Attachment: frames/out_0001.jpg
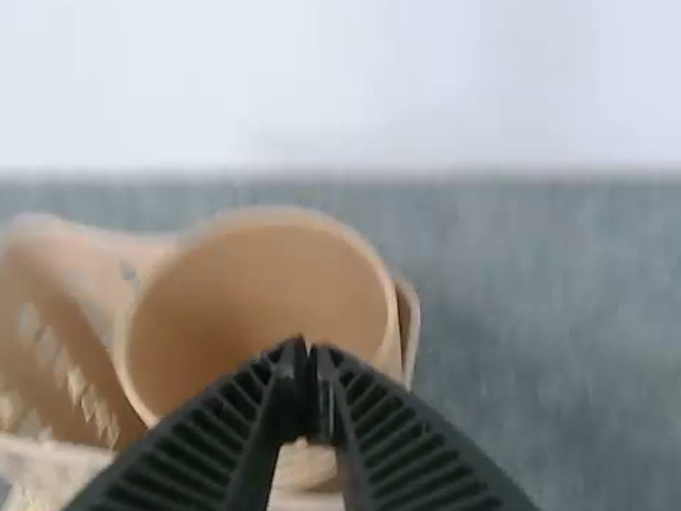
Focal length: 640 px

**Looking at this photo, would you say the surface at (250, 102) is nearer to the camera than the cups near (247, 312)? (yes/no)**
no

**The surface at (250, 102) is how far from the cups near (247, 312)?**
approx. 23.1 centimeters

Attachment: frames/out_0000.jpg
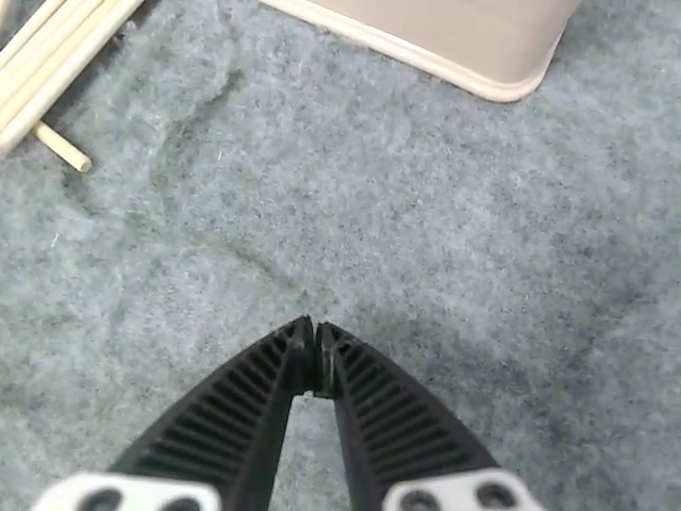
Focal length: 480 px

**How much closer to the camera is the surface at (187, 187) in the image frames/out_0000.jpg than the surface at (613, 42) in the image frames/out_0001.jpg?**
20.1 centimeters

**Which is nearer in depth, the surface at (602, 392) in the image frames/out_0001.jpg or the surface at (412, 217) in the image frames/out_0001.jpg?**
the surface at (602, 392) in the image frames/out_0001.jpg

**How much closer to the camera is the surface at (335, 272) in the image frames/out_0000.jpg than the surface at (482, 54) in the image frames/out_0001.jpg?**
22.1 centimeters

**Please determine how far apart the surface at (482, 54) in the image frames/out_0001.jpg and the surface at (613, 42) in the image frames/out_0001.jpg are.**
approx. 7.6 centimeters

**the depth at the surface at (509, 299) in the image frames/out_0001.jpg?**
approx. 39.0 centimeters

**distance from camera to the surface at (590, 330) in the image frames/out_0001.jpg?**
approx. 37.4 centimeters

